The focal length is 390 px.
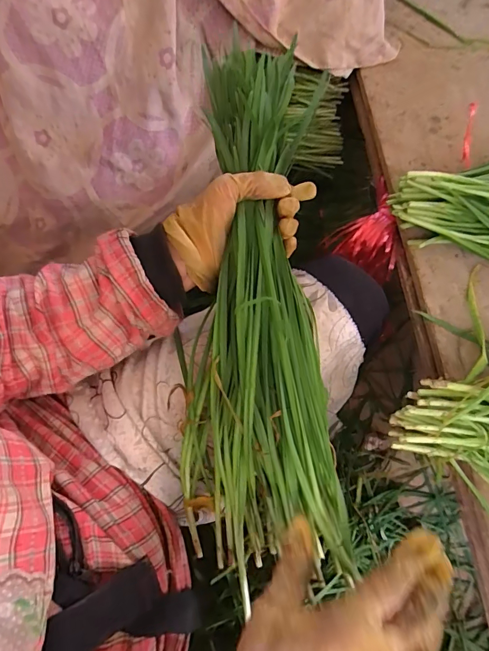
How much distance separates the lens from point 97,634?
258 mm

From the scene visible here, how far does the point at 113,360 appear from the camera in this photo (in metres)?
0.356

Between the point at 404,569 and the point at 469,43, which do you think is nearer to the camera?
the point at 404,569

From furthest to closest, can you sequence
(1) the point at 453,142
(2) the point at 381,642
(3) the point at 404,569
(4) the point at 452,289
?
(1) the point at 453,142 → (4) the point at 452,289 → (3) the point at 404,569 → (2) the point at 381,642

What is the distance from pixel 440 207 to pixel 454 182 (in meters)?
0.026

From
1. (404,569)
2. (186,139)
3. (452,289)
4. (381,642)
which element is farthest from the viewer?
(186,139)

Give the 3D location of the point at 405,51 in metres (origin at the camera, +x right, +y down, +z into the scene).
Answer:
(0.239, -0.407, 0.576)

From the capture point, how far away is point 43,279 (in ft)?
1.017

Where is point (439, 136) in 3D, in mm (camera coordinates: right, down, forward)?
(253, -245, 502)

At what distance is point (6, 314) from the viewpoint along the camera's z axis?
0.295 m

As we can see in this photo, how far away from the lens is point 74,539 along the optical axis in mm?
287

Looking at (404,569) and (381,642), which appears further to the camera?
(404,569)

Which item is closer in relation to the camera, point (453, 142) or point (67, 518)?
point (67, 518)

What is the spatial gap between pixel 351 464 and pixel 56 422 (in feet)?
1.655

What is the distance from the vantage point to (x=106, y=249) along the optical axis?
12.35 inches

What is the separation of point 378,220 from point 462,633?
0.643 metres

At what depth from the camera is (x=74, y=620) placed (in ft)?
0.843

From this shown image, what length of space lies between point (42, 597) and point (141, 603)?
0.074 m

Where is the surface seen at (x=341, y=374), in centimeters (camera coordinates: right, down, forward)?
(9.8, 4.9, 38.8)

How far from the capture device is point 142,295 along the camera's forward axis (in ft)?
1.031

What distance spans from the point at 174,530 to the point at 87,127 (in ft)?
1.705

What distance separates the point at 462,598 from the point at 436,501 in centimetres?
14.2

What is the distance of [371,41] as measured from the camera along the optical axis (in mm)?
523
